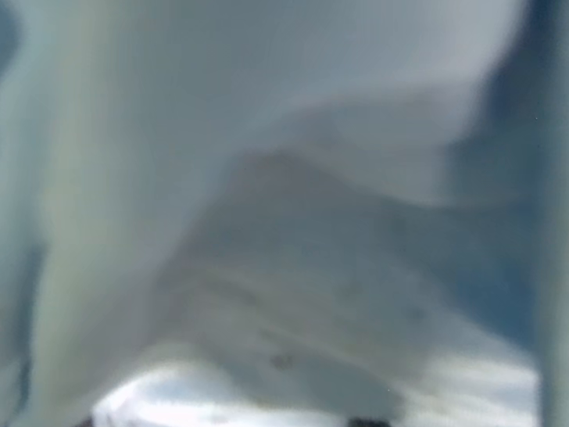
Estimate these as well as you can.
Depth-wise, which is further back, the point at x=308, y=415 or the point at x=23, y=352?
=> The point at x=308, y=415
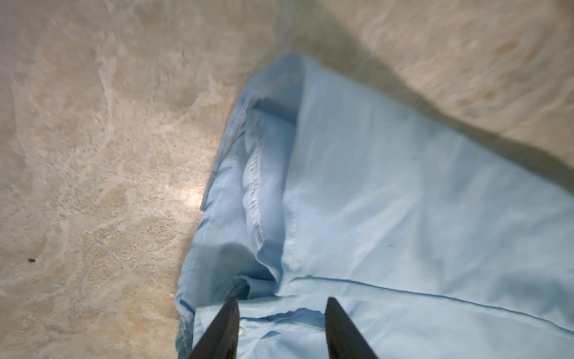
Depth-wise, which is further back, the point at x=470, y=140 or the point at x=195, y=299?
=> The point at x=195, y=299
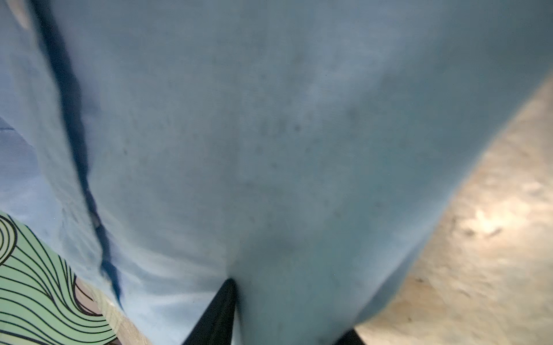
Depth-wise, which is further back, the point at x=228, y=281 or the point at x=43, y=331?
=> The point at x=43, y=331
